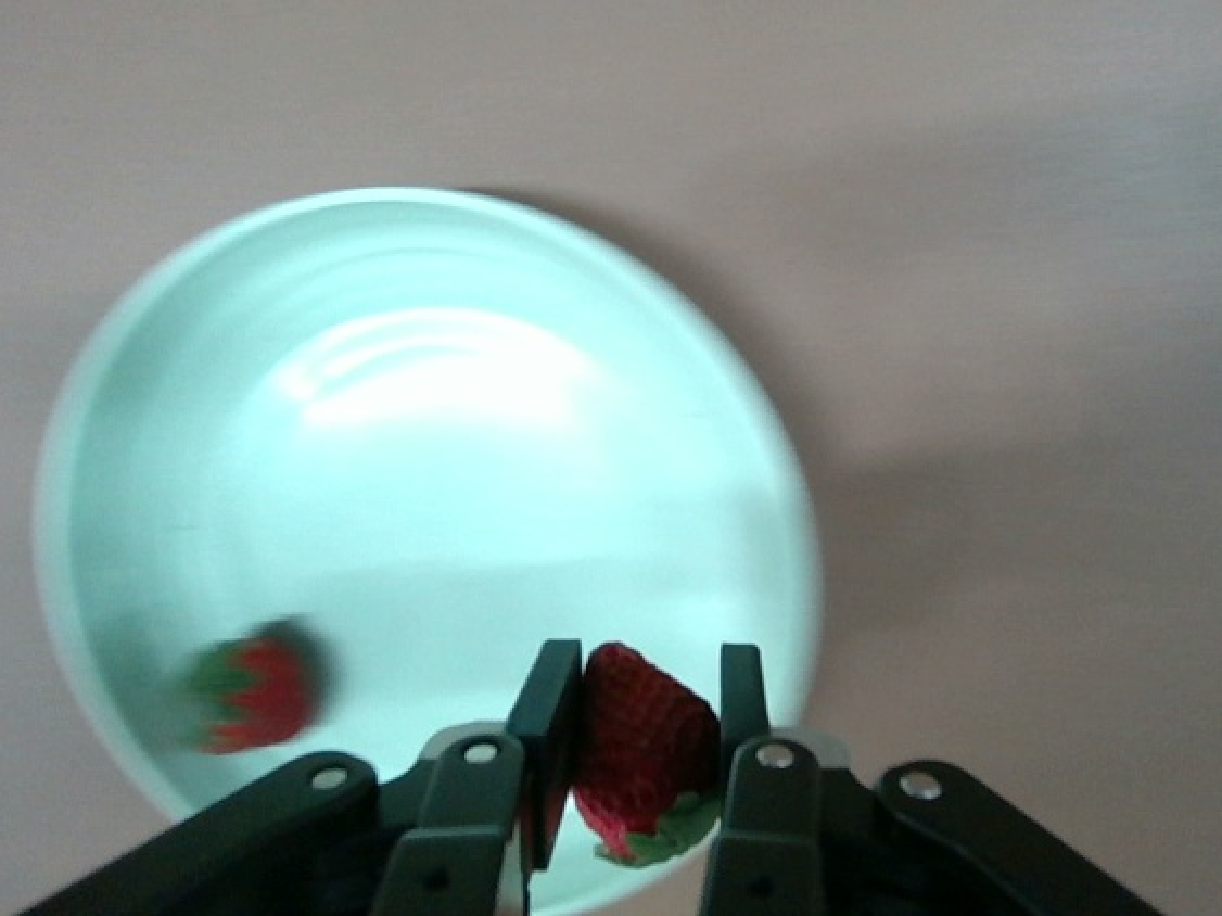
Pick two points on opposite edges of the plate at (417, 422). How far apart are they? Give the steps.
Physical span ≈ 19.5 cm
Edges: (38, 538), (780, 424)
Apparent span = sqrt((780 - 38)^2 + (538 - 424)^2) = 751 px
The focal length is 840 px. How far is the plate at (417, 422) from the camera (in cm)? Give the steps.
Distance from the camera = focal length * physical span / apparent span = 840 * 19.5 / 751 = 21.8 cm
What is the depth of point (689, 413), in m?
0.213
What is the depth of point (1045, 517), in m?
0.226
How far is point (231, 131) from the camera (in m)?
0.224
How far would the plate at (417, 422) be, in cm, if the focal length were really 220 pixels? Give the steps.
Distance from the camera = focal length * physical span / apparent span = 220 * 19.5 / 751 = 5.7 cm
